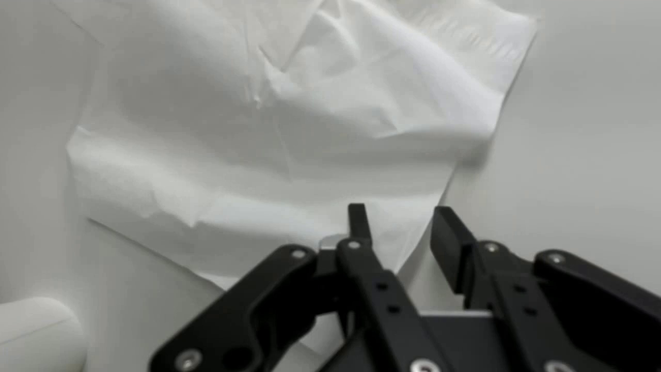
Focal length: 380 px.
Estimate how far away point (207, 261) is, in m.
0.221
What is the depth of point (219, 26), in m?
0.219
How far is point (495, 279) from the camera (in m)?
0.101
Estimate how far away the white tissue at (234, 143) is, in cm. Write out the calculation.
Actual size ≈ 24.3 cm
Opposite edges: (69, 143), (484, 143)
Apparent size = 484 − 69 = 415 px
Distance from the camera = focal length × actual size / apparent size = 380 × 24.3 / 415 = 22.3 cm
